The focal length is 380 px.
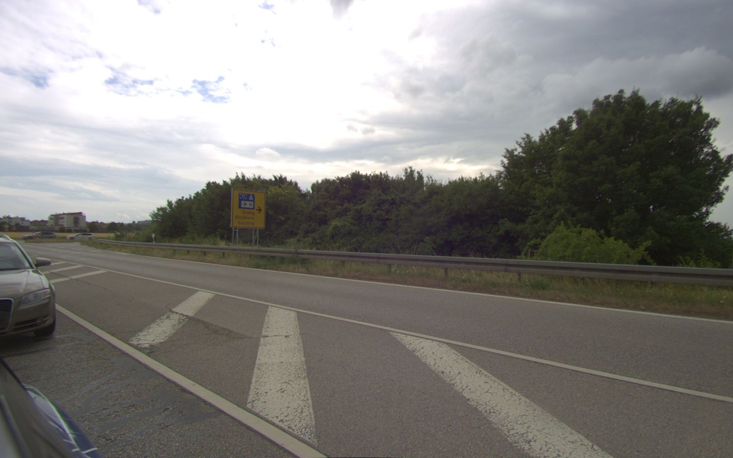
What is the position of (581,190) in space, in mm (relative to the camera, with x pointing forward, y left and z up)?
(16497, -9565, 1569)

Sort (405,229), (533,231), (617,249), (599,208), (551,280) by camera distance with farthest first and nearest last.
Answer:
(405,229), (533,231), (599,208), (617,249), (551,280)

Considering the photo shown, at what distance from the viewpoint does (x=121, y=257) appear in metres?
23.6

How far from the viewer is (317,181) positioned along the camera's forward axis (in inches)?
1735

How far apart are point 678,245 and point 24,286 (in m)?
19.9

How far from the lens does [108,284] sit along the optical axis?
10.9m

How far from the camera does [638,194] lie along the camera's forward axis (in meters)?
15.3

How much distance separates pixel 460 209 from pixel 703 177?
32.9 ft

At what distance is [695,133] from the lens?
51.7 feet

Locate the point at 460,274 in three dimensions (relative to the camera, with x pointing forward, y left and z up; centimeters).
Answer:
(996, -260, -121)

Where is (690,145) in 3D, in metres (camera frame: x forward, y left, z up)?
(15.54, -13.45, 3.27)

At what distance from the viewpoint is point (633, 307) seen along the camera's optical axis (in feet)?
22.7

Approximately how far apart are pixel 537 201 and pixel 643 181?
5.12 metres

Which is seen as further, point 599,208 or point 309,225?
point 309,225

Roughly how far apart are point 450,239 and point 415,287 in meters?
11.6

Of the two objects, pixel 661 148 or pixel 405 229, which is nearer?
pixel 661 148

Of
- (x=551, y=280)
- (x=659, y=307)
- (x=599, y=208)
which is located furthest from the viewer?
(x=599, y=208)

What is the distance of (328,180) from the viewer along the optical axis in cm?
4429

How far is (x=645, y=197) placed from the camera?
14936 millimetres

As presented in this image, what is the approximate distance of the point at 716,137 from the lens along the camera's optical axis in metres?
15.0

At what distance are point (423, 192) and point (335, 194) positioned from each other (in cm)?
862

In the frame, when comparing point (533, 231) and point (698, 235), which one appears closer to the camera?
point (698, 235)

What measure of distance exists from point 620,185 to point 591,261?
7723 millimetres
